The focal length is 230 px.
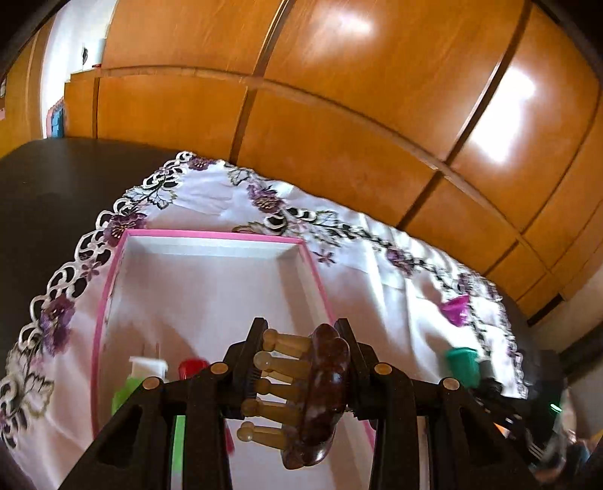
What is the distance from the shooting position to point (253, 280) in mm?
223

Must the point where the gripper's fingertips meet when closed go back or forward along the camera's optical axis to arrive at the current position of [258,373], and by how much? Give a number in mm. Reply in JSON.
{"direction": "back", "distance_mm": 45}

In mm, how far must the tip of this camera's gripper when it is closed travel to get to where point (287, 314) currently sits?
83

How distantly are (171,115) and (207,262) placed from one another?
0.332 metres

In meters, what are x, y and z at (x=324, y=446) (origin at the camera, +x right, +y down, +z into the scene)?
(0.009, 0.065, 0.063)

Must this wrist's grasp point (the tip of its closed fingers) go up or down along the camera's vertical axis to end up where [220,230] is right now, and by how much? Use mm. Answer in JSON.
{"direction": "up", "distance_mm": 73}

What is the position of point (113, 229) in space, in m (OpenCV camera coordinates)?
(-0.210, -0.038, 0.197)

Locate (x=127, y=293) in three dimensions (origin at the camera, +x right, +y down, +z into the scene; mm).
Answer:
(-151, 26, 161)

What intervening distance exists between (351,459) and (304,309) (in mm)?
148

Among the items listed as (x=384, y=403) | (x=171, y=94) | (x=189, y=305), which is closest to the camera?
(x=384, y=403)

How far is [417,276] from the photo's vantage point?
34.8 centimetres

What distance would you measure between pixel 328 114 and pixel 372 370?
14.95 inches

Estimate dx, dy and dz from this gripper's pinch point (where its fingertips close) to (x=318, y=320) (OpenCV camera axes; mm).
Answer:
(17, 17, 75)

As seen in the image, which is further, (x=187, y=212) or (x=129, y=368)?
(x=187, y=212)

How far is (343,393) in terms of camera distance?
70mm

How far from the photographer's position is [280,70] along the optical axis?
27.2 centimetres

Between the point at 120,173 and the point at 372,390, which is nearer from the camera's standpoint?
the point at 372,390

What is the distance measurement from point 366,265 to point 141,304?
0.272m

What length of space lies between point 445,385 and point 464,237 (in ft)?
1.838

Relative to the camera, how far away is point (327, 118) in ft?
1.083

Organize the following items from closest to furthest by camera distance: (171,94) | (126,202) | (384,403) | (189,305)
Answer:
(384,403) < (189,305) < (126,202) < (171,94)

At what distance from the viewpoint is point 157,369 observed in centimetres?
11.7

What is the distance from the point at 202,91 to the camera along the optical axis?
293 mm

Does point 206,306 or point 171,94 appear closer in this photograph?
point 206,306

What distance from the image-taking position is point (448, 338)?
28.4 cm

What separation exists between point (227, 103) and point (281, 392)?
416mm

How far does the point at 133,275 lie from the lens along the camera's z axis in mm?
174
